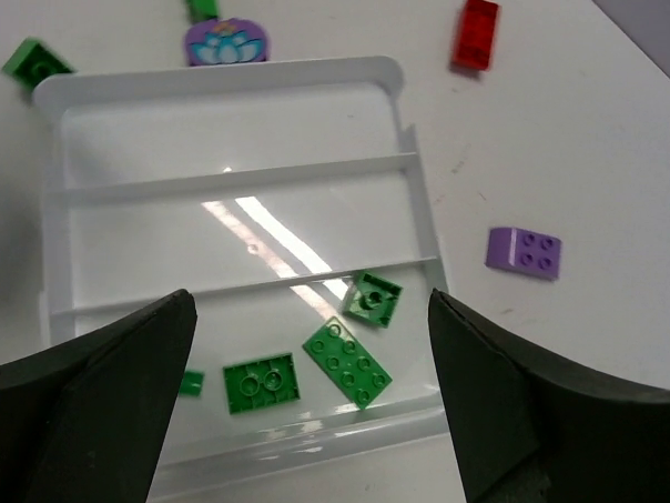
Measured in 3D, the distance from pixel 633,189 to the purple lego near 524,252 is 6 inches.
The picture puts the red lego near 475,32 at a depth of 15 inches.
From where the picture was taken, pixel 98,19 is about 13 inches away.
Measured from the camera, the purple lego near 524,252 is 14 inches away.
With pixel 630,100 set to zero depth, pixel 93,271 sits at -4 inches.
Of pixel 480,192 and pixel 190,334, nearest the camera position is pixel 190,334.
